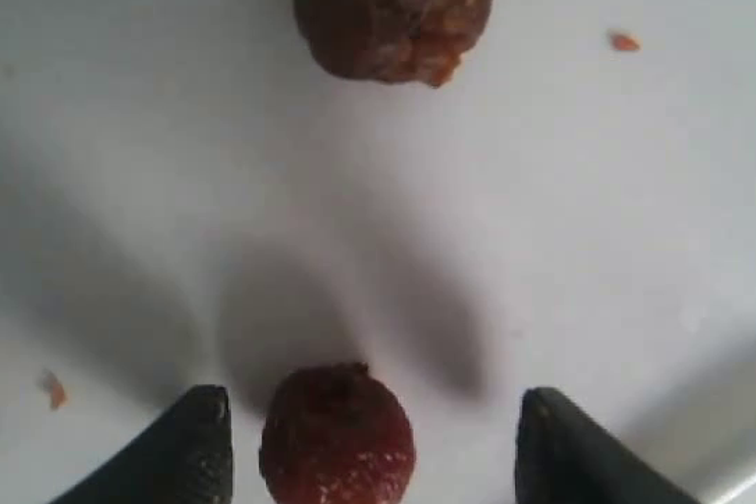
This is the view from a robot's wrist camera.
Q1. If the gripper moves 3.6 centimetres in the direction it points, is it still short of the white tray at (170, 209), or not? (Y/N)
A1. N

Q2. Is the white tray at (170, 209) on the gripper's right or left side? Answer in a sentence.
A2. With the gripper as reference, the white tray at (170, 209) sits to the left.

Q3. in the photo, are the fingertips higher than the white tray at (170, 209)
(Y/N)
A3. N.

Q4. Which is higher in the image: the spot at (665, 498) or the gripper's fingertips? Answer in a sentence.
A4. In the image, the gripper's fingertips appear higher than the spot at (665, 498).

